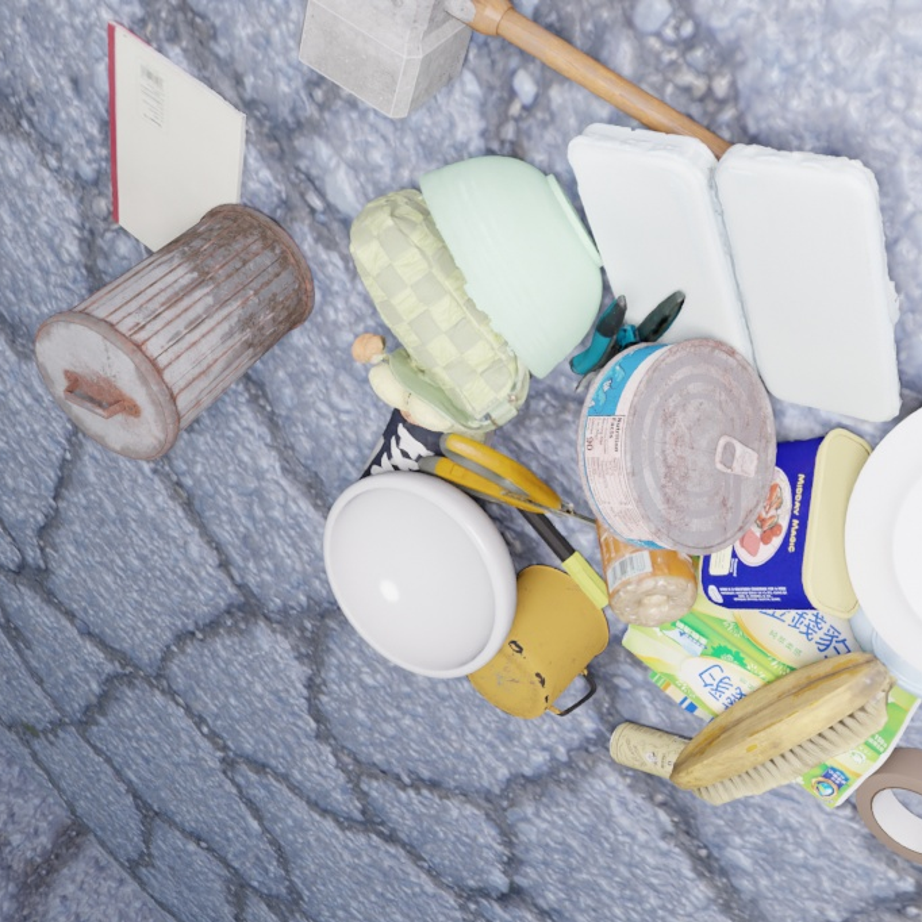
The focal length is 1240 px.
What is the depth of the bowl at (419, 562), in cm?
99.9
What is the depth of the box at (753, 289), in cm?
73.4
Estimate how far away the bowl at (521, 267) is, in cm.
79.9
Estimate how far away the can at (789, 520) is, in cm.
80.2
